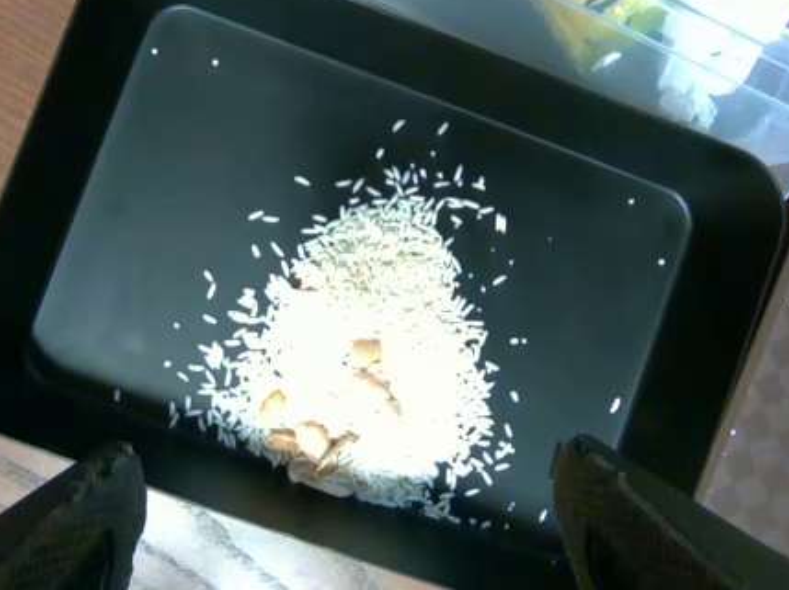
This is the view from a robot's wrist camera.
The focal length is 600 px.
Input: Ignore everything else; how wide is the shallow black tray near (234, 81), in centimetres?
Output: 18.7 cm.
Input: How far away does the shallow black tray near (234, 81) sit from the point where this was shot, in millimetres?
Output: 247 mm.
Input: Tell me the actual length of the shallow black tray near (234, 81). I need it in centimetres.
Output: 27.0 cm.
